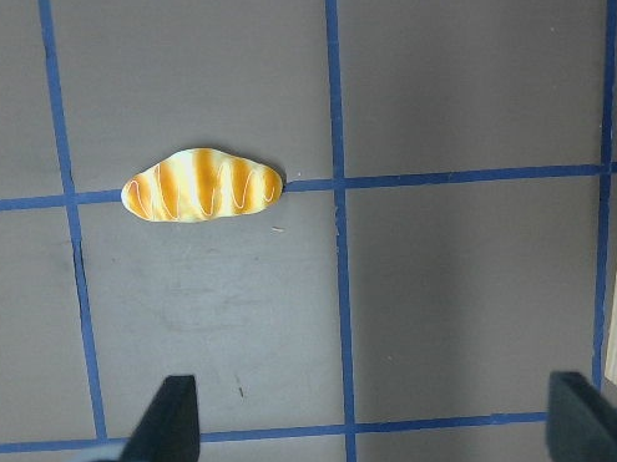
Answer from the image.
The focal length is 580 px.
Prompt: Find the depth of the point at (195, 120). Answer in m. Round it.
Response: 0.51 meters.

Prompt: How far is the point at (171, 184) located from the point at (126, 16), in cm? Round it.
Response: 15 centimeters.

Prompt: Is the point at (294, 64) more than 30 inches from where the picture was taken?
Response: No.

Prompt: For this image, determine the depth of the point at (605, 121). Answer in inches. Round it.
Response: 20 inches.

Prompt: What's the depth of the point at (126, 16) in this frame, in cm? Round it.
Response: 50 centimeters.

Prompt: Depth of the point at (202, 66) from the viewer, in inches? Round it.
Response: 20 inches.

